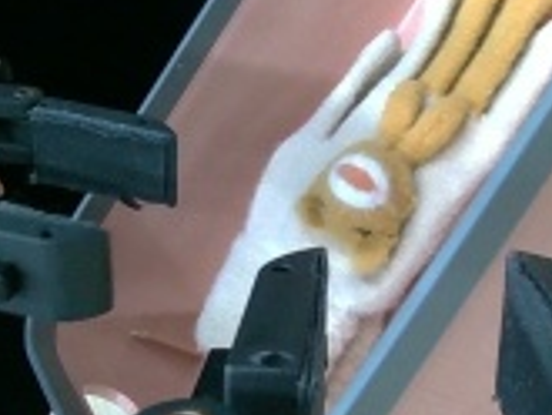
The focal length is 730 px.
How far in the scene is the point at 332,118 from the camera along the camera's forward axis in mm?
304

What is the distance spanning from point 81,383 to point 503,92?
207 millimetres

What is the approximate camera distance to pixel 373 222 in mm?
250

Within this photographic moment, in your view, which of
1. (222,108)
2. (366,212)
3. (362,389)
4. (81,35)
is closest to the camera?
(362,389)

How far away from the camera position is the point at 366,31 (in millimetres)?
357

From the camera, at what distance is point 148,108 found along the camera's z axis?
32.7cm

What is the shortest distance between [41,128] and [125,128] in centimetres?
2.4

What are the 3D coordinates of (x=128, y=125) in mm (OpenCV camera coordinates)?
(-40, -22, 206)

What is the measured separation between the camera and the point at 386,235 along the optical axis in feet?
0.831

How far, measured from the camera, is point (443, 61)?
11.26 inches

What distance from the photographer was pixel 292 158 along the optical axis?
0.302 meters

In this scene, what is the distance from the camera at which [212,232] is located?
1.175 ft

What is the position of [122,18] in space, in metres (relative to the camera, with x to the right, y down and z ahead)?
(-0.166, -0.206, 0.832)

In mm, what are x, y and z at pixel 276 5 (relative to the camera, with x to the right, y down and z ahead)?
(1, -90, 334)

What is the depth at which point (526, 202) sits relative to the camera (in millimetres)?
176

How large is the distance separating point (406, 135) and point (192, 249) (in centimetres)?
13.4

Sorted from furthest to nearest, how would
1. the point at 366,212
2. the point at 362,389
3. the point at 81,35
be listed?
the point at 81,35 → the point at 366,212 → the point at 362,389

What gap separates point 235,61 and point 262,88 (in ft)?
0.061

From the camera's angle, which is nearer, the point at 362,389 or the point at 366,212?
the point at 362,389

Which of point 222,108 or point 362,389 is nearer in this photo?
point 362,389

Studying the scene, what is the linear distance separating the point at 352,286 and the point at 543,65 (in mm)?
106
